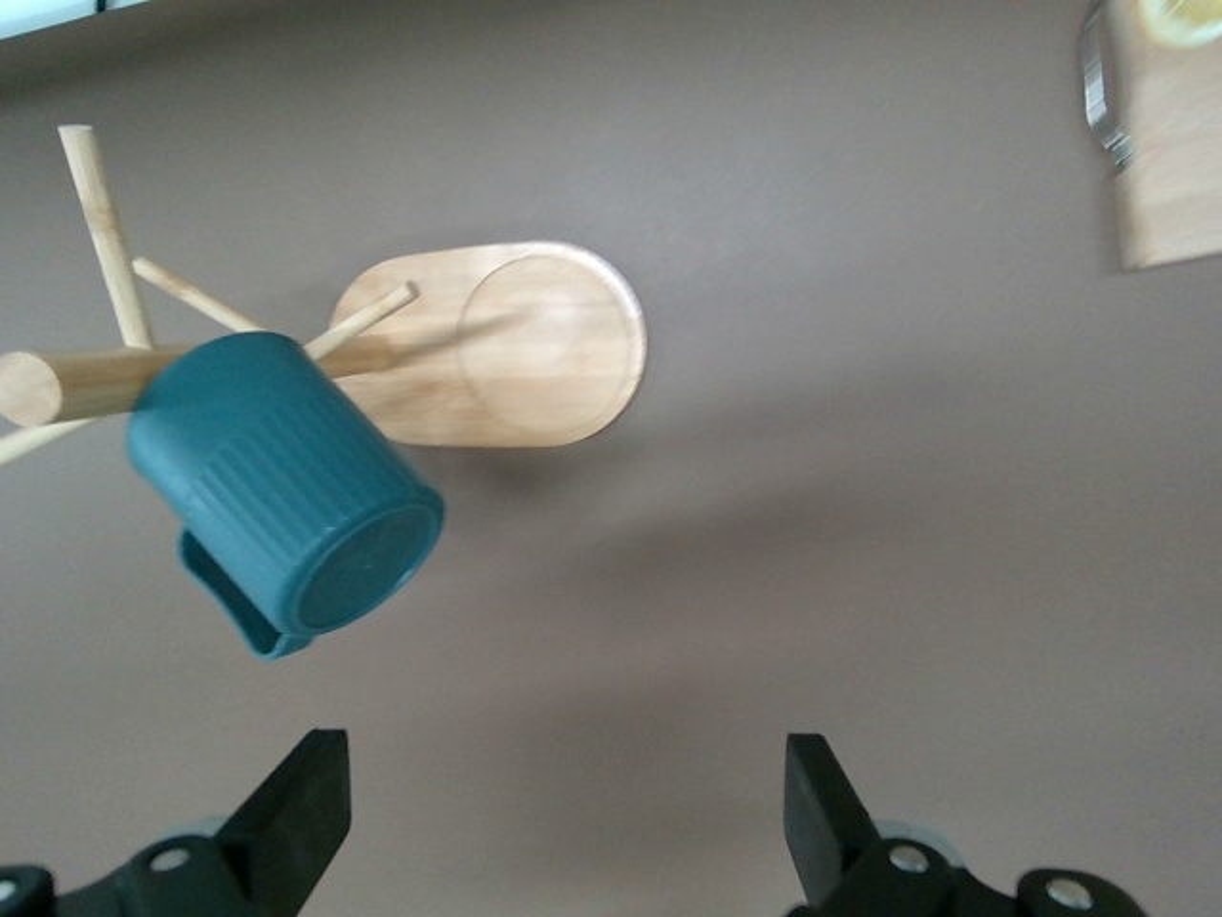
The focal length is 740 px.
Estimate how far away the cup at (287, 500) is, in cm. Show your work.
Actual size: about 12.1 cm
Edges: (176, 362), (373, 608)
Size in pixels = sqrt((373 - 176)^2 + (608 - 362)^2) = 315 px
Depth = focal length * actual size / size in pixels = 740 * 12.1 / 315 = 28.4 cm
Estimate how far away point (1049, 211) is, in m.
0.469
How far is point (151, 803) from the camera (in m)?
0.610
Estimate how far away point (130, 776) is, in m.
0.606
